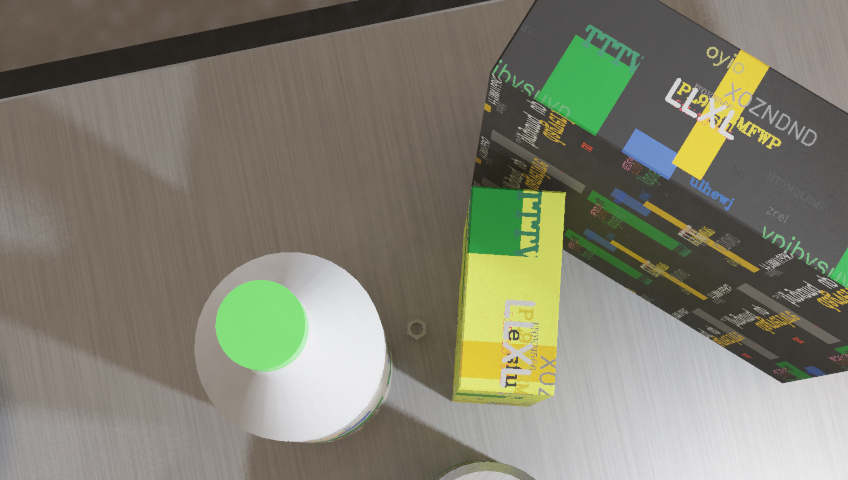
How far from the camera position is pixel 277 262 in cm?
66.7

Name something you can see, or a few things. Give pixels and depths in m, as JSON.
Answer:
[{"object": "bottle", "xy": [293, 350], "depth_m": 0.560}]

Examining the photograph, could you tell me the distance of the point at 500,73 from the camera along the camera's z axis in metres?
0.591

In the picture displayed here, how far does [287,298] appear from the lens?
22.12 inches

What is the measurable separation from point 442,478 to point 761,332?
6.25 inches

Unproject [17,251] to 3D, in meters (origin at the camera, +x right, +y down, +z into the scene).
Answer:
(-0.210, 0.006, 0.867)

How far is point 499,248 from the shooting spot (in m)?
0.686

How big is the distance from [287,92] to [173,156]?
0.068 meters

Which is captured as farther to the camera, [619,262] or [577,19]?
[619,262]

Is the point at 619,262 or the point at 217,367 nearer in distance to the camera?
the point at 217,367

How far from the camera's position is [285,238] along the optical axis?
868mm

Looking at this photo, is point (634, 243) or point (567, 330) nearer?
point (634, 243)

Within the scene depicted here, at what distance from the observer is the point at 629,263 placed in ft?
2.590

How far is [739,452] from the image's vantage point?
33.61 inches

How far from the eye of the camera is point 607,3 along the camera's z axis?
1.950 ft

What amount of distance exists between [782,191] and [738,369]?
288mm

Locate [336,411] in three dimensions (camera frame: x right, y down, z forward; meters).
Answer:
(-0.034, 0.067, 0.661)

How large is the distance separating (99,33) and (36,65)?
0.326 feet
